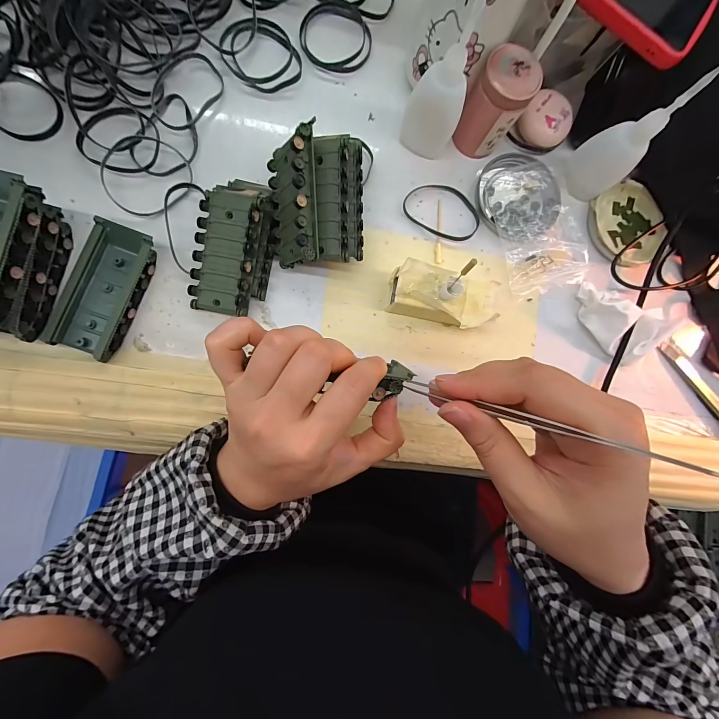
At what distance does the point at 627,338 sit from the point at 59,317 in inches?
18.45

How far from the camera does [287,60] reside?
28.3 centimetres

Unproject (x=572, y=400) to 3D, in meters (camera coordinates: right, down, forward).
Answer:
(0.086, 0.017, 0.131)

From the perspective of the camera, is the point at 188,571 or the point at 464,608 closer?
the point at 188,571

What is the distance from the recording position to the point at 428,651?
1.177ft

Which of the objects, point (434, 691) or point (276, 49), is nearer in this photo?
point (276, 49)

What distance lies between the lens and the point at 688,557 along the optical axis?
167mm

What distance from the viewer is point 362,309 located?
0.914 ft

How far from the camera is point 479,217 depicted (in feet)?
0.976

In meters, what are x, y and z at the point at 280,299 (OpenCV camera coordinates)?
(-0.066, -0.050, 0.270)

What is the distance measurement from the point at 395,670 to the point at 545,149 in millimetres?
562

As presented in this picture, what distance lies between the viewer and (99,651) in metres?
0.207

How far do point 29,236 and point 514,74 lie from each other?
36.0 centimetres

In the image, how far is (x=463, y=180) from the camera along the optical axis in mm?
299

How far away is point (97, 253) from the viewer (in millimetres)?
245

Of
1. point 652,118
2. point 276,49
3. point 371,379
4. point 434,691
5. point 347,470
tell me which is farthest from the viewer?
point 434,691

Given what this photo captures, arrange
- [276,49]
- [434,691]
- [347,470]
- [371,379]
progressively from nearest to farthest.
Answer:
[371,379]
[347,470]
[276,49]
[434,691]

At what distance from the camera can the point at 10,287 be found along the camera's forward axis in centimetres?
21.0

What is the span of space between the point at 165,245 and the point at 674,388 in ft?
1.537

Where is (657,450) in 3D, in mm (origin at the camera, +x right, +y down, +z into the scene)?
(280, 85, 304)

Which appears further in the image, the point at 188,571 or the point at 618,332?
the point at 618,332

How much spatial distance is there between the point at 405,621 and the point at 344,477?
304 millimetres

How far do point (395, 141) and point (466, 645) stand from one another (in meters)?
0.518
